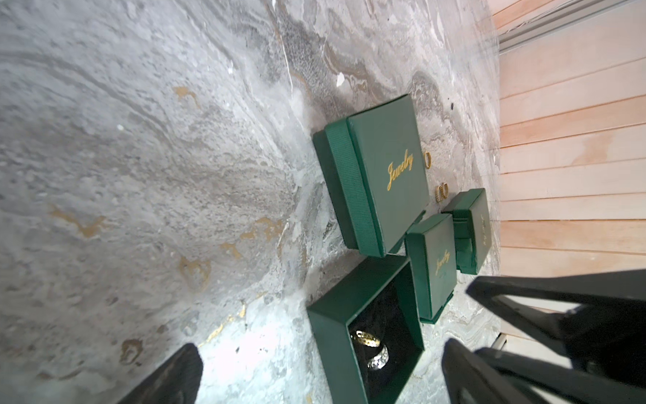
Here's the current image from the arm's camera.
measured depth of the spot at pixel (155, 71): 10.0 cm.
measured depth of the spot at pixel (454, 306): 34.6 cm.
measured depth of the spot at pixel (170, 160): 10.2 cm.
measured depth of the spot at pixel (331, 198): 17.1 cm.
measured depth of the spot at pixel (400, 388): 17.2 cm.
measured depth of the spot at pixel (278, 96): 14.3 cm.
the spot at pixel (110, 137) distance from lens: 8.9 cm.
